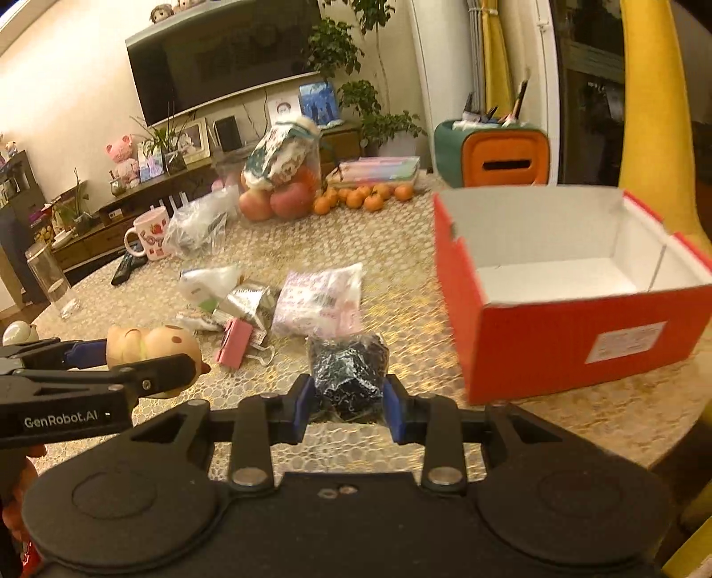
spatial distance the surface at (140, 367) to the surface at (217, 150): 81.8 in
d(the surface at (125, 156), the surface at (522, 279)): 93.8 in
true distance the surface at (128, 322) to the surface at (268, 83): 68.8 in
